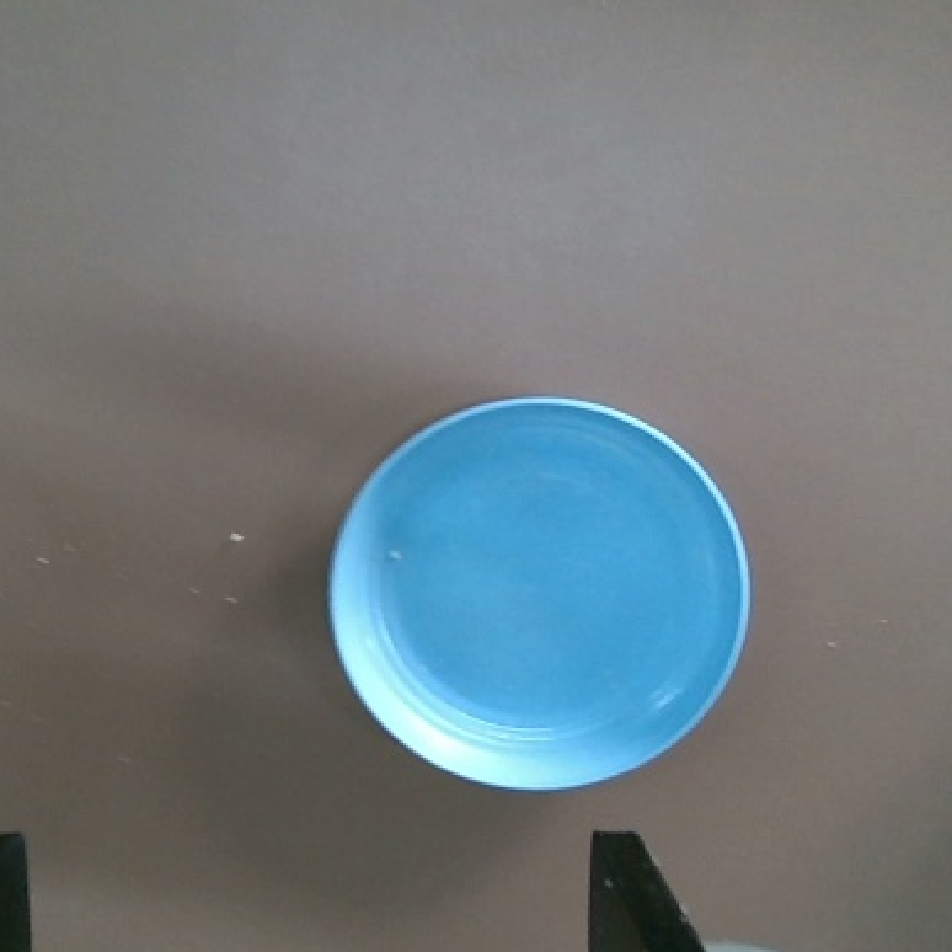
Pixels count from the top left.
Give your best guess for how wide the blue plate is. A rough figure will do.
Probably around 199 mm.
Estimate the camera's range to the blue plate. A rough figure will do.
The camera is 474 mm from the blue plate.
